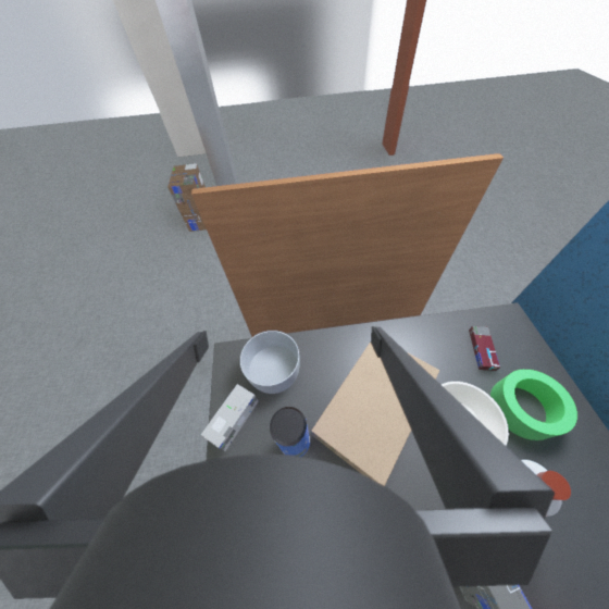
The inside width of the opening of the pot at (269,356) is 11.1 centimeters.
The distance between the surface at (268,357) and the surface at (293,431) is 22.7 centimeters.
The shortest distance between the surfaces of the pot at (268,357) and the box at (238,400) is 1.4 centimeters.
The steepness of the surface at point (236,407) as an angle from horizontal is 1 deg.
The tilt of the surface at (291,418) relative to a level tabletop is 0 deg.
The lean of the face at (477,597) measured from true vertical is 0 deg.
